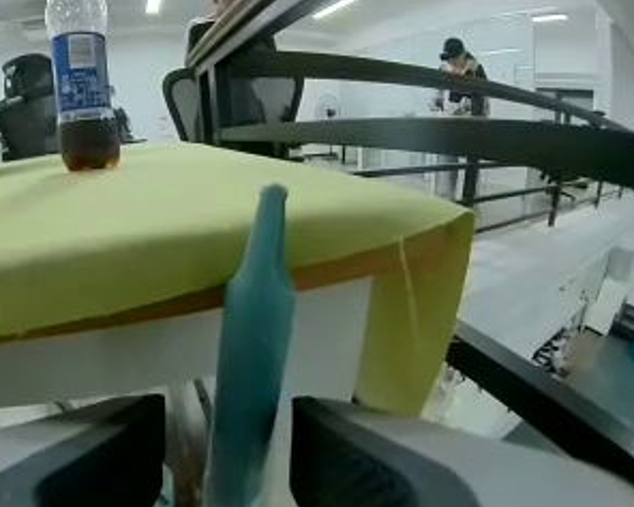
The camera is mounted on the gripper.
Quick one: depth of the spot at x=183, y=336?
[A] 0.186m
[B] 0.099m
[B] 0.099m
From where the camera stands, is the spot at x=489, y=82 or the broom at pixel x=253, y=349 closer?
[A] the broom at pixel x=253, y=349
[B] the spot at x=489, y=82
[A] the broom at pixel x=253, y=349
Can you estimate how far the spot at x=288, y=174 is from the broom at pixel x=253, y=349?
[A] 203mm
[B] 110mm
[B] 110mm
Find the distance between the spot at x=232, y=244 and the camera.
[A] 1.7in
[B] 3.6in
[B] 3.6in
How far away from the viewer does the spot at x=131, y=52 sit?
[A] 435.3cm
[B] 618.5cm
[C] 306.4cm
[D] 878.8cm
[A] 435.3cm
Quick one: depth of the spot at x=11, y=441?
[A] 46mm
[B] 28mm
[A] 46mm
